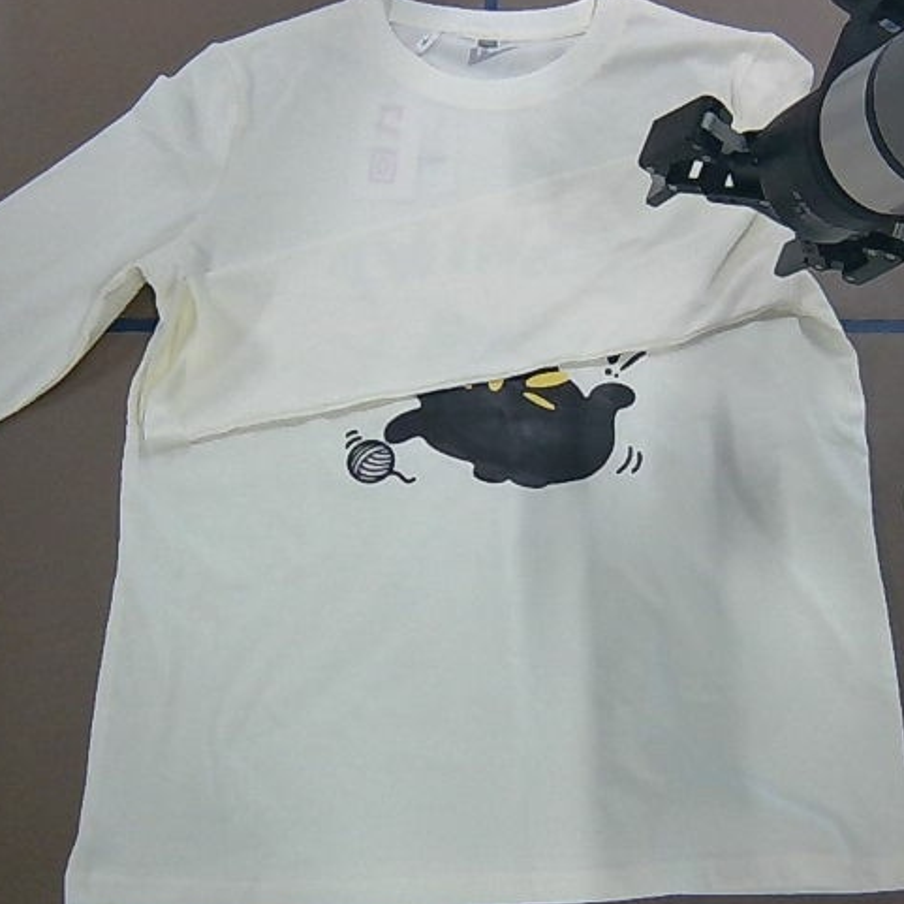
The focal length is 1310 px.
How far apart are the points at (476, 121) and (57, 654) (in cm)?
46.7
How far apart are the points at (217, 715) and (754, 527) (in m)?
0.36
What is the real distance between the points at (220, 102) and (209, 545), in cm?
33.8
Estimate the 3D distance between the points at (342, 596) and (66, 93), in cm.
44.3
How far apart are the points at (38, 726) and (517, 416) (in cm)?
35.8
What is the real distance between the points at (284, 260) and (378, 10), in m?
0.22
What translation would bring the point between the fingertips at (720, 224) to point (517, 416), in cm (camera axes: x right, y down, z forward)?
-12.2, 11.0, 8.9
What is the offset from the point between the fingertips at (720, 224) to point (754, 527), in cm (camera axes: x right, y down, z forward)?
3.1, 18.4, 5.8
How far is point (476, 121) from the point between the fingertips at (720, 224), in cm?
24.4
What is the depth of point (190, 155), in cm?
93.2
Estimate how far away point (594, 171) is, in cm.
94.0
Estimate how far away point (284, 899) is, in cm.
76.2
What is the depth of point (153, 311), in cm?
89.3
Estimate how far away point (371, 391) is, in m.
0.87
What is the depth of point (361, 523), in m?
0.85
